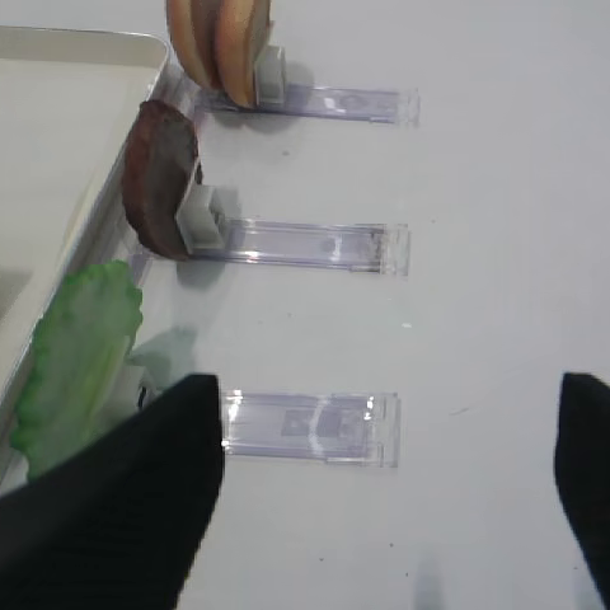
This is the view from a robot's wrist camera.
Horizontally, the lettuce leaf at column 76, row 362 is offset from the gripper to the left.
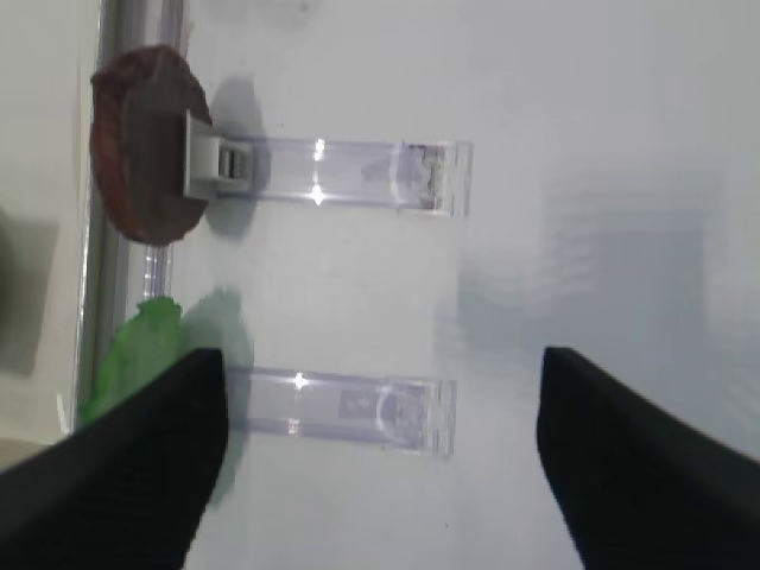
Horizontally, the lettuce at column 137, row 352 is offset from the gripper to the left.
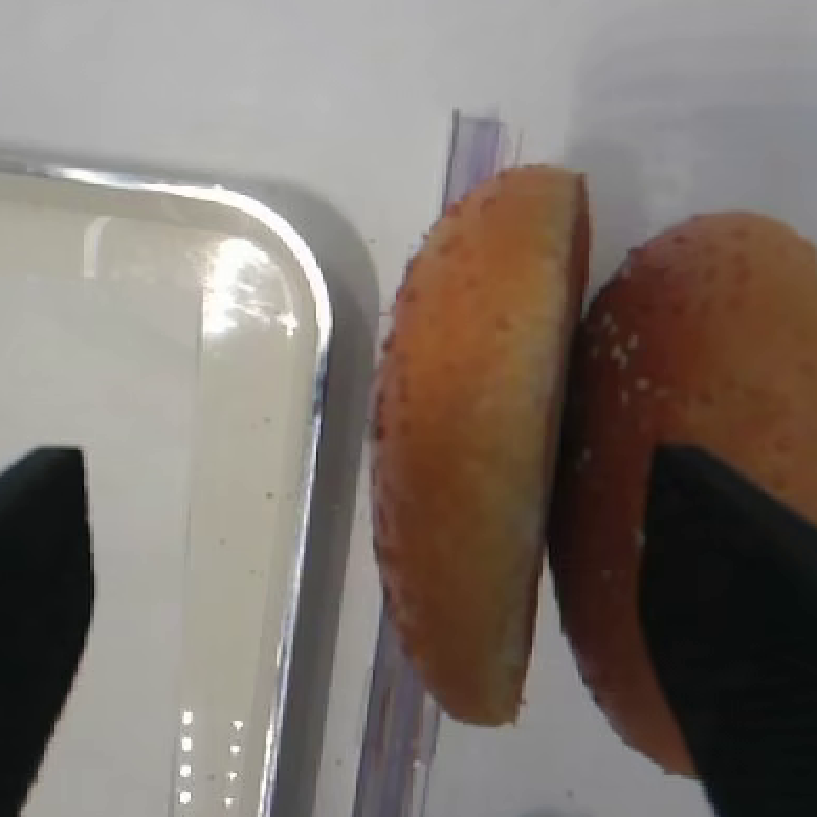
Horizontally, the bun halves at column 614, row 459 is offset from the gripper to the right.
